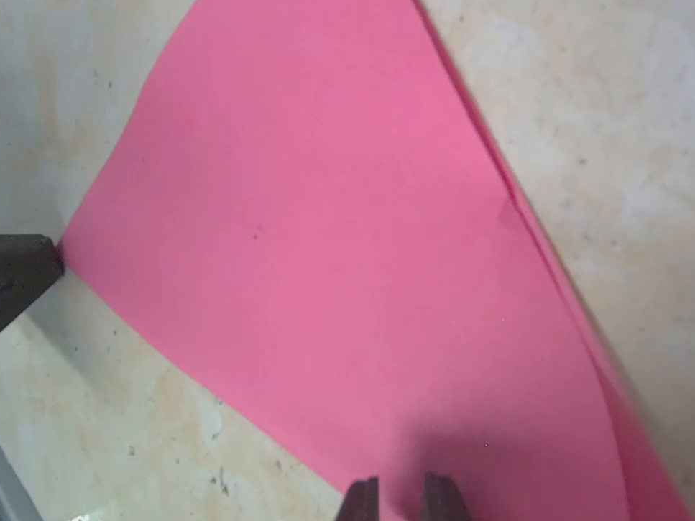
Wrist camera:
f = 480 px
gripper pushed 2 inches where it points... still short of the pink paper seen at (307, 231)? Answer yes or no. no
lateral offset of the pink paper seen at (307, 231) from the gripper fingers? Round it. 1 inch left
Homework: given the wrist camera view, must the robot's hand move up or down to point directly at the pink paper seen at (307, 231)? up
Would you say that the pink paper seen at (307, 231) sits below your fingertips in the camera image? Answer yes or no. no
